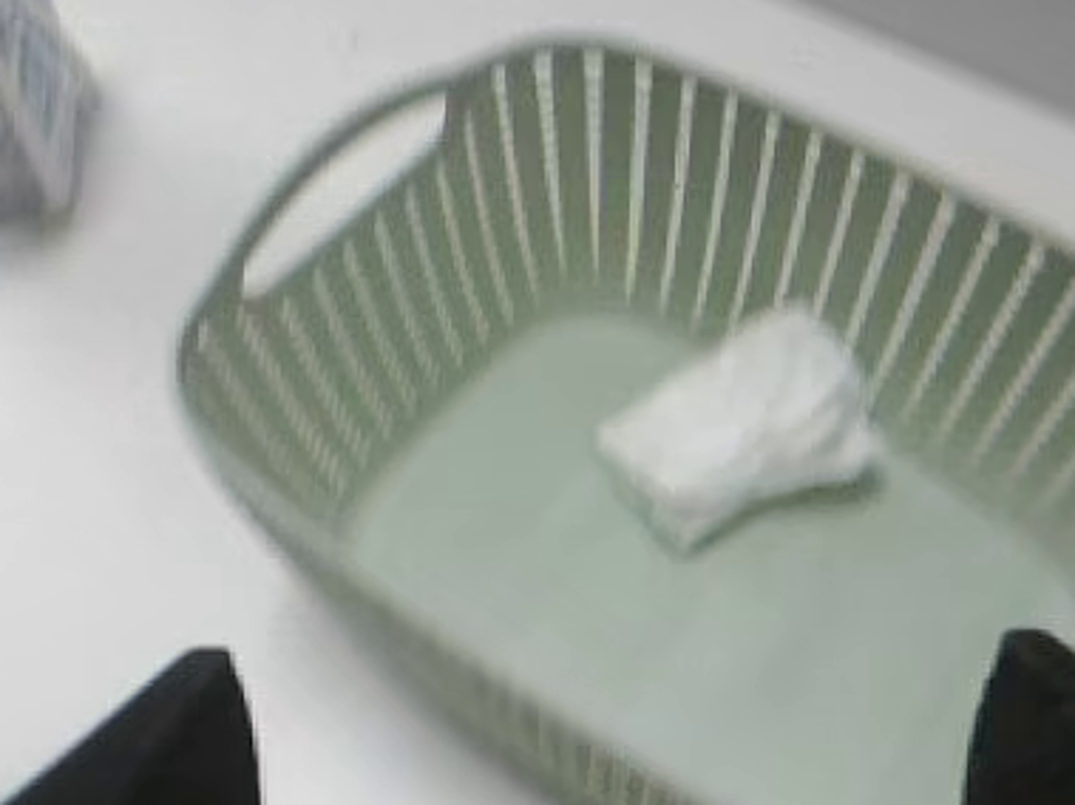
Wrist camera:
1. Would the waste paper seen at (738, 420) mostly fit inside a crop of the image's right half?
yes
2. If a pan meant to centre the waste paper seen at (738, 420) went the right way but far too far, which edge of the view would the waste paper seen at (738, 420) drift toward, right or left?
left
